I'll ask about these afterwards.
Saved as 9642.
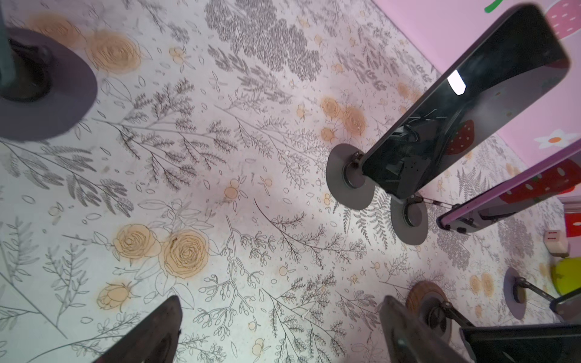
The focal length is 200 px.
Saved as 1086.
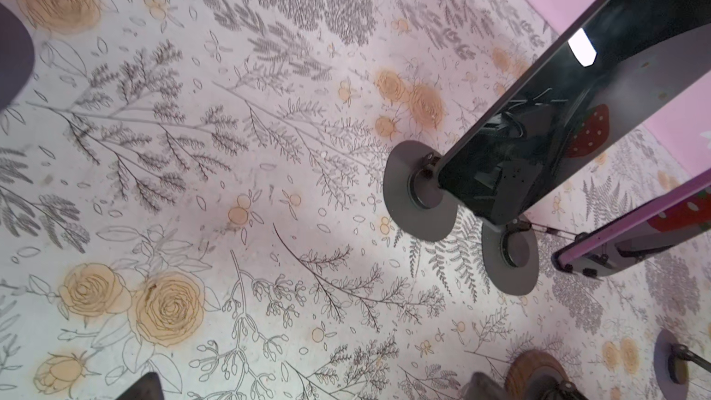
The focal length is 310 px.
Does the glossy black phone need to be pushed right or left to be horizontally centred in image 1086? Left.
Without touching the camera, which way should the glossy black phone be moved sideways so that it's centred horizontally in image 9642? Left.
